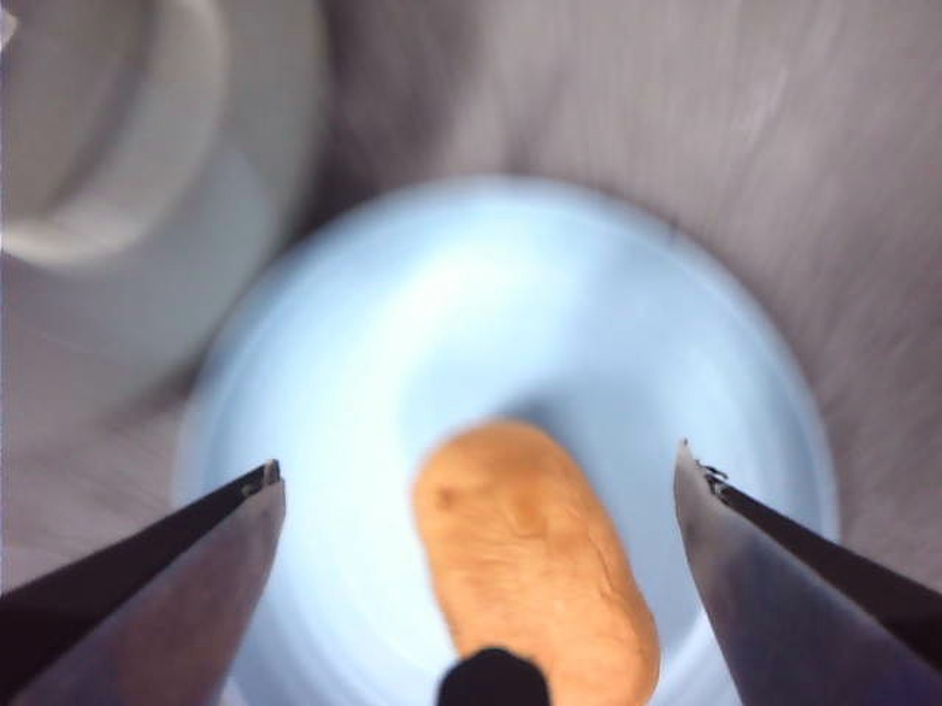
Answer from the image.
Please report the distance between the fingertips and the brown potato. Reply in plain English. From the fingertips, the distance to the brown potato comes to 4.4 cm.
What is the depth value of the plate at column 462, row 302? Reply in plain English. The estimated depth of the plate at column 462, row 302 from the camera is 22.8 cm.
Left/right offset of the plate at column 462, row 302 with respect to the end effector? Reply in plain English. Relative to the jaws, the side-to-side position of the plate at column 462, row 302 is 0.7 cm to the left.
